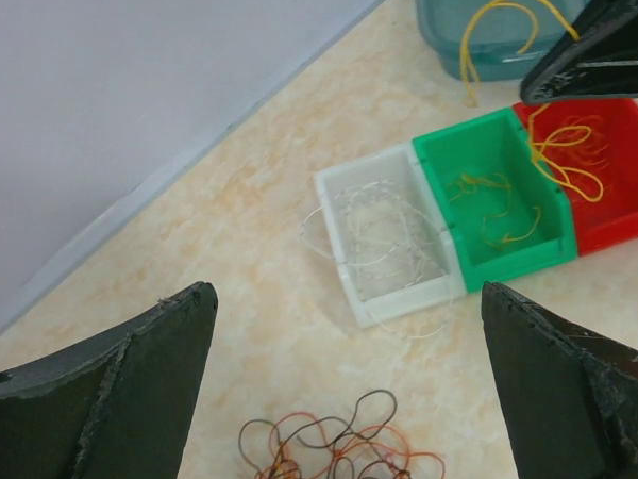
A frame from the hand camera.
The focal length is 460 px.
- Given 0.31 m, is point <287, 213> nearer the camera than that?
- no
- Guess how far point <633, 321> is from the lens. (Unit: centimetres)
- ~44.5 cm
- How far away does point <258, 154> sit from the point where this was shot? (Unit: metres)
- ~0.685 m
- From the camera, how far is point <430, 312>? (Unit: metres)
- ~0.507 m
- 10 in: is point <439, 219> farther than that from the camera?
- yes
